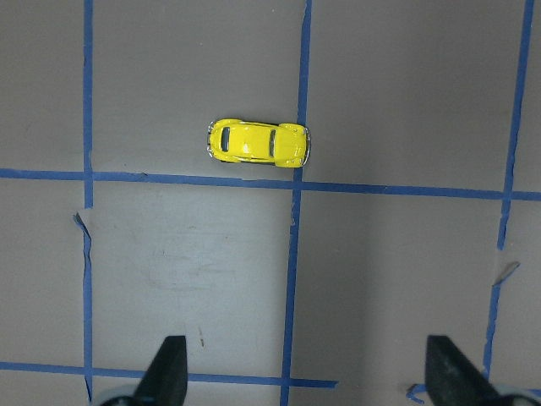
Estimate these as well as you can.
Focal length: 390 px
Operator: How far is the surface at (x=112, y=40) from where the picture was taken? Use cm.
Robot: 43.5
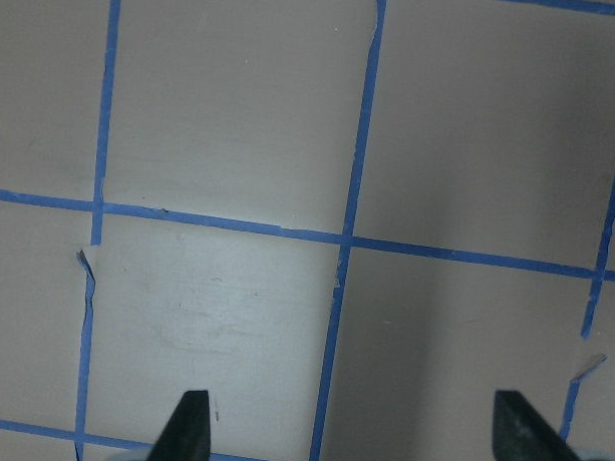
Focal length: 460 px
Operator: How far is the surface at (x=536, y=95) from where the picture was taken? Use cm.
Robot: 42.1
